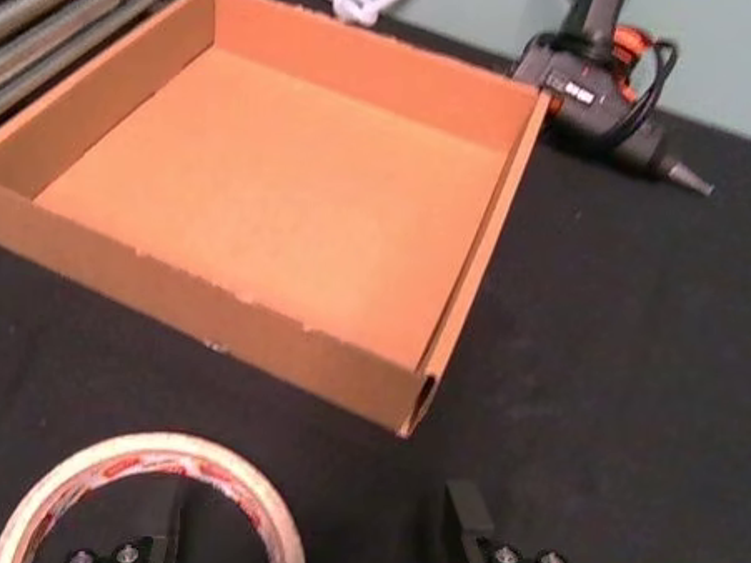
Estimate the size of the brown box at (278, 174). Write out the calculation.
True size: about 20.2 cm
Opposite edges: (68, 77), (483, 269)
Size in pixels = sqrt((483 - 68)^2 + (269 - 77)^2) = 457 px
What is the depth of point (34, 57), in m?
0.277
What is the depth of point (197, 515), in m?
0.214
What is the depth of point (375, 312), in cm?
27.5
